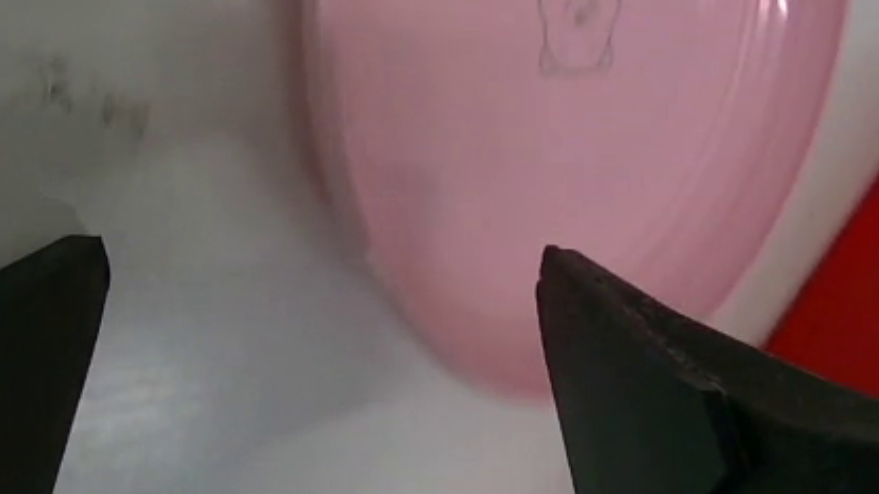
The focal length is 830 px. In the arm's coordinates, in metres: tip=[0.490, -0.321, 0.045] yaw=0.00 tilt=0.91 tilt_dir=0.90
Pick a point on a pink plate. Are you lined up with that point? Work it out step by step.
Pink plate: pixel (580, 15)
Going straight down, the gripper lands at: (231, 227)
Gap right in the image: about 0.106 m
Gap up in the image: about 0.041 m
Image right, in the arm's axes = (cos(yaw), sin(yaw)) = (cos(0.00), sin(0.00)) = (1.000, 0.000)
Image up, in the arm's axes = (-sin(yaw), cos(yaw)) = (0.000, 1.000)
Move = gap right * image right + gap up * image up = 0.106 * (1.000, 0.000) + 0.041 * (0.000, 1.000) = (0.106, 0.041) m
Target = tip + move = (0.490, -0.321) + (0.106, 0.041) = (0.596, -0.280) m
Distance to move = sqrt(0.106^2 + 0.041^2) = 0.114 m
Lined up (within 0.02 m)? 0.114 >= 0.02, so no
